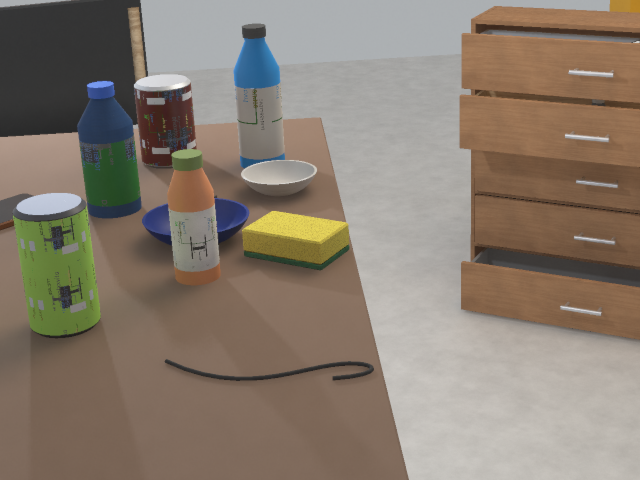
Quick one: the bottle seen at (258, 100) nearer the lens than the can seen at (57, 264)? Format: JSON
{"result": false}
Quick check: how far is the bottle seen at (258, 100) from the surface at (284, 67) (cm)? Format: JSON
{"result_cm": 432}
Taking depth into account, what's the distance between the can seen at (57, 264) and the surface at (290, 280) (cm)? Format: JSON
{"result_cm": 24}
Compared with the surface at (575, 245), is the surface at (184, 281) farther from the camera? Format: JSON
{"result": false}
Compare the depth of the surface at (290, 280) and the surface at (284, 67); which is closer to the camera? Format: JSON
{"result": "surface at (290, 280)"}
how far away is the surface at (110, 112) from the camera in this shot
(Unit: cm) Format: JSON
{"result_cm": 134}
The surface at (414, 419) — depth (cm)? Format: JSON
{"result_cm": 260}
